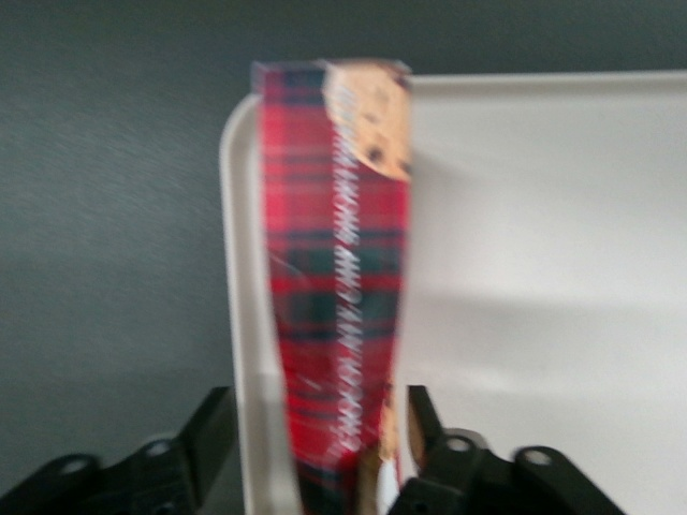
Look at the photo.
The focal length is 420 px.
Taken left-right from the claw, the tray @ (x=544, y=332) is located 11.4 cm right.
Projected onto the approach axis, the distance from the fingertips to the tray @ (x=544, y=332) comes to 5.0 cm.
